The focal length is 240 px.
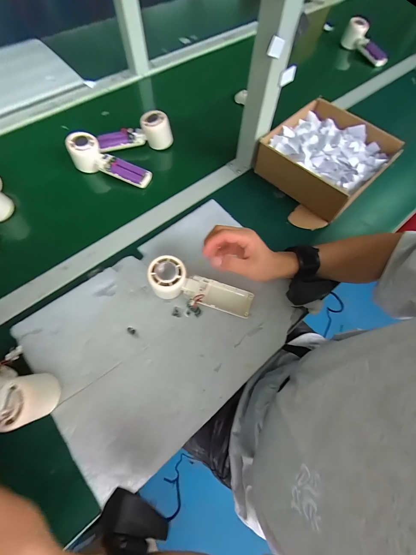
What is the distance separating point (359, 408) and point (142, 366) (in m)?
0.266

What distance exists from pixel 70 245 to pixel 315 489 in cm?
60.1

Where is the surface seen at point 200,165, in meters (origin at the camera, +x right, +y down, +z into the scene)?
(-0.017, -0.271, 0.585)

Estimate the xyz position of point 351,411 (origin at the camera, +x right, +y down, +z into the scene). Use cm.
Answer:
(13.7, 12.8, 23.2)

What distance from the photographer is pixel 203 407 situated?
32.9 centimetres

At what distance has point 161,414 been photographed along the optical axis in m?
0.324

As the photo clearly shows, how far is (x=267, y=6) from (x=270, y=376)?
0.572 meters

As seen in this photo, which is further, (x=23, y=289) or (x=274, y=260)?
(x=23, y=289)

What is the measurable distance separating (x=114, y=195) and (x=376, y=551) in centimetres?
61.4

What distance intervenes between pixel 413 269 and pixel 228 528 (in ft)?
1.762

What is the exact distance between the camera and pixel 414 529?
0.142 meters

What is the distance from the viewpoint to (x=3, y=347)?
34.8 centimetres

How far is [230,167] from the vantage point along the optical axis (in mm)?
522

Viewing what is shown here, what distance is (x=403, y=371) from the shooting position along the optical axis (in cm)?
22.0

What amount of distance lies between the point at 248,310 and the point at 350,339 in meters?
0.142

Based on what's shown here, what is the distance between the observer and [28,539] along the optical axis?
172mm

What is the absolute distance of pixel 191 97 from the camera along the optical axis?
2.308ft

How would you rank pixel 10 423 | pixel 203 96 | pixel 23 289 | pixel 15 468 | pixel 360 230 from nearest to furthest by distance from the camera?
pixel 10 423, pixel 15 468, pixel 23 289, pixel 203 96, pixel 360 230

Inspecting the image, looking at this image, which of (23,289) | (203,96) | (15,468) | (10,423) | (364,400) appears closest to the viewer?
(364,400)

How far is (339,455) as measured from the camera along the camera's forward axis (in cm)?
20.9

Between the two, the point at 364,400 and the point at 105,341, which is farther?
the point at 105,341

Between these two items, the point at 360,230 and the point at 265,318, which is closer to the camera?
the point at 265,318

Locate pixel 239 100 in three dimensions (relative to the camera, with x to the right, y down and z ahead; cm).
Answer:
(8.3, -46.1, 63.1)
